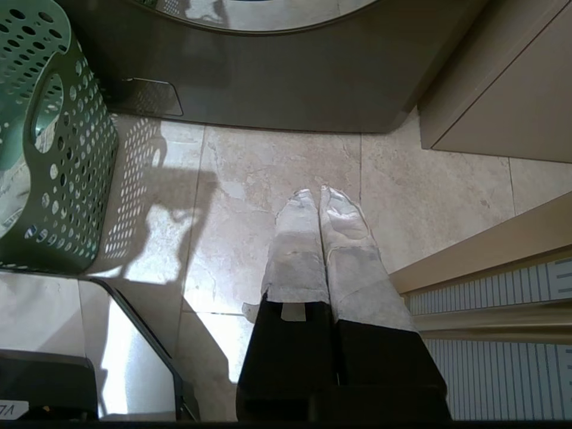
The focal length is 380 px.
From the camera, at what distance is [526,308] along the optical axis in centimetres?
33.3

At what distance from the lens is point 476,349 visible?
42.3 centimetres

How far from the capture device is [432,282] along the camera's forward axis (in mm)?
513

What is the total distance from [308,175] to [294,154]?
5.7 cm

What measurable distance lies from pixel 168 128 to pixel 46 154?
33.8 centimetres

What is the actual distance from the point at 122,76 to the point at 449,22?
0.534 meters

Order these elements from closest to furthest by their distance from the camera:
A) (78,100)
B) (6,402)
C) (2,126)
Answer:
(6,402) → (78,100) → (2,126)

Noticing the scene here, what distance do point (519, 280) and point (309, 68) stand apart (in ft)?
1.421

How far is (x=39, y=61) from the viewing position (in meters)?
0.631

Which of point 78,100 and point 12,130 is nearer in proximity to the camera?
point 78,100

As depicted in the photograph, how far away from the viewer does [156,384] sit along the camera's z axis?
475 mm

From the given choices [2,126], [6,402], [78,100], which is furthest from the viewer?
[2,126]

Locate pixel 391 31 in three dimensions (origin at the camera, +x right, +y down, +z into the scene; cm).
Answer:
(14.8, -25.9, 53.5)

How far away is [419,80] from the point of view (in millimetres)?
648

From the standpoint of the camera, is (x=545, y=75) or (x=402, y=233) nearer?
(x=545, y=75)

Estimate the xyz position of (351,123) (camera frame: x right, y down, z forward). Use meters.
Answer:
(0.130, -0.186, 0.772)

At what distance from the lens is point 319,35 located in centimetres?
54.3

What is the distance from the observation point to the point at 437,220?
79.3cm

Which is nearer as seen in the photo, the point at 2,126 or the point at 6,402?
the point at 6,402

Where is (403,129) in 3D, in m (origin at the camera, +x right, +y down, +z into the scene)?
(0.257, -0.188, 0.842)

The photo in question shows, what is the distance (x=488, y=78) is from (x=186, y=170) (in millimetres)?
569

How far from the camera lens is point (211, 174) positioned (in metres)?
0.780

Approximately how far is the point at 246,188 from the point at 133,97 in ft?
0.914
